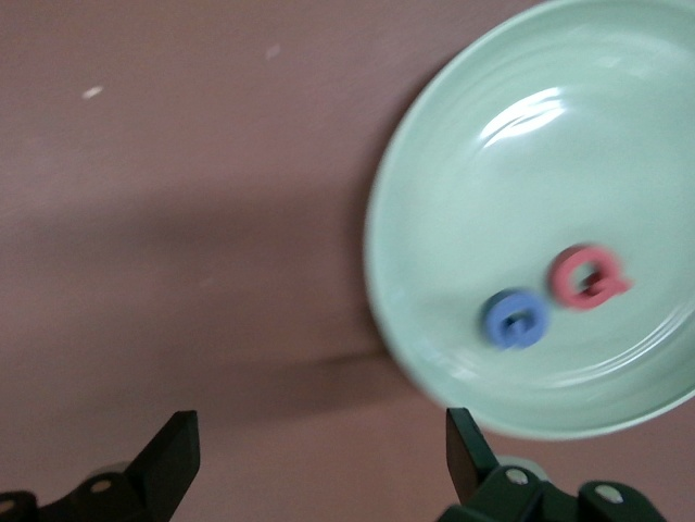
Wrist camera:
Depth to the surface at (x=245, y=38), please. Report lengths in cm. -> 18.1 centimeters.
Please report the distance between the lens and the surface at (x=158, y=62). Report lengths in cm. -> 18.1 centimeters.
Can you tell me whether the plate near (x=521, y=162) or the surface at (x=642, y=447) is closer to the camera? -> The plate near (x=521, y=162).
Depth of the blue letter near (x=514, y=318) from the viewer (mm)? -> 211 millimeters.
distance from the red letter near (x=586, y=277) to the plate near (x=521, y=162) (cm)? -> 6.8 centimeters.
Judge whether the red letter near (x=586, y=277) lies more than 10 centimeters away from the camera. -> Yes.
